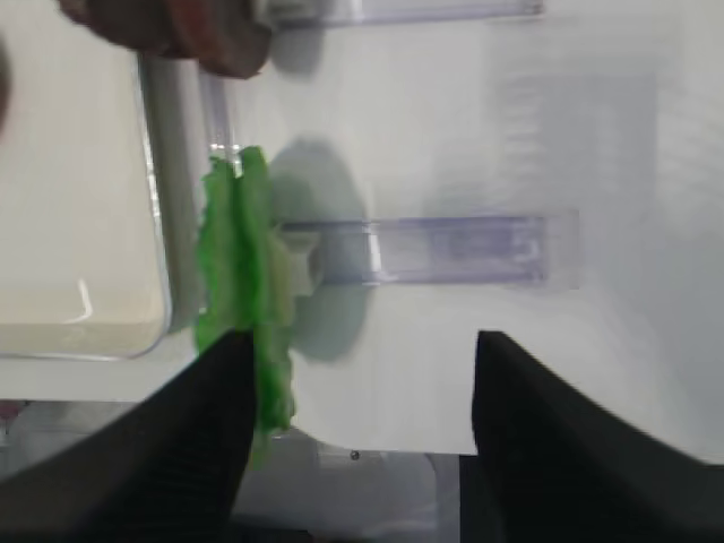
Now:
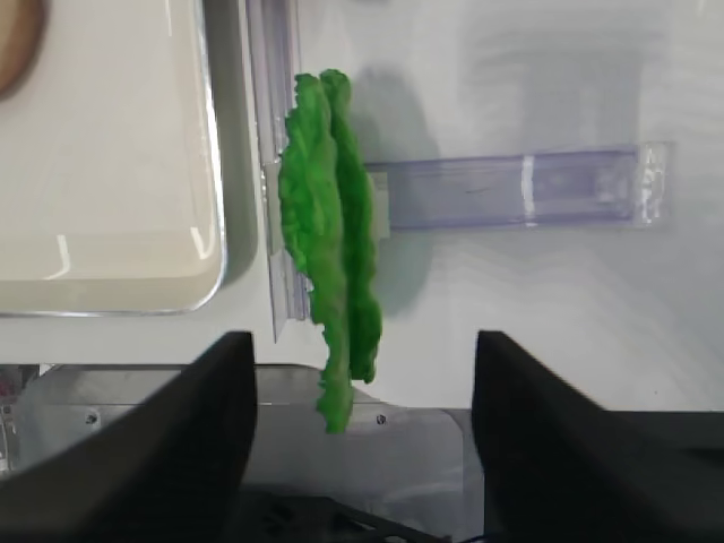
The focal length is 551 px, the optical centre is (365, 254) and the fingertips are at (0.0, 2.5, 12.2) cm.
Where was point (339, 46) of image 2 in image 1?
[272, 121]
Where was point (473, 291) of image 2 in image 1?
[401, 341]
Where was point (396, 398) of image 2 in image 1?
[336, 439]
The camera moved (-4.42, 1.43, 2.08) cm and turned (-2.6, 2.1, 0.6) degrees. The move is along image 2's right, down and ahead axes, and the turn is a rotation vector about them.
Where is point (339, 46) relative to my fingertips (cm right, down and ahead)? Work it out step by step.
Match in image 1: (272, 121)
Lens distortion: small
With the camera's turn undone = (272, 121) rotated by (2.6, -2.1, -0.6) degrees = (248, 94)
Parallax in x = 248 - 339 = -91 px
Pixels from centre = 248 - 365 = -117 px
Depth = (focal length · move right - pixels from centre · move ahead) / parallax = (551 · (-4.42) - (-117) · 2.08) / (-91) = (-2435.42 - (-243.36)) / (-91) = -2192.06 / (-91) = 24.1 cm
Right of the camera = (x - centre x) · depth / focal length = (339 - 365) · 24.1 / 551 = -1.1 cm
Down from the camera = (y - centre y) · depth / focal length = (46 - 254) · 24.1 / 551 = -9.1 cm
Offset = (right, down, depth) - fingertips = (-1.1, -9.1, 24.1) - (0.0, 2.5, 12.2) = (-1.1, -11.6, 11.9) cm
Between the fingers? no
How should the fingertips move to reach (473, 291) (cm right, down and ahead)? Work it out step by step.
Match in image 1: (401, 341)
Lens distortion: small
With the camera's turn undone = (401, 341) rotated by (2.6, -2.1, -0.6) degrees = (381, 315)
Parallax in x = 381 - 473 = -92 px
Pixels from centre = 381 - 365 = 16 px
Depth = (focal length · move right - pixels from centre · move ahead) / parallax = (551 · (-4.42) - 16 · 2.08) / (-92) = (-2435.42 - 33.28) / (-92) = -2468.7 / (-92) = 26.8 cm
Right of the camera = (x - centre x) · depth / focal length = (473 - 365) · 26.8 / 551 = 5.3 cm
Down from the camera = (y - centre y) · depth / focal length = (291 - 254) · 26.8 / 551 = 1.8 cm
Offset = (right, down, depth) - fingertips = (5.3, 1.8, 26.8) - (0.0, 2.5, 12.2) = (5.3, -0.7, 14.6) cm
Between the fingers? no
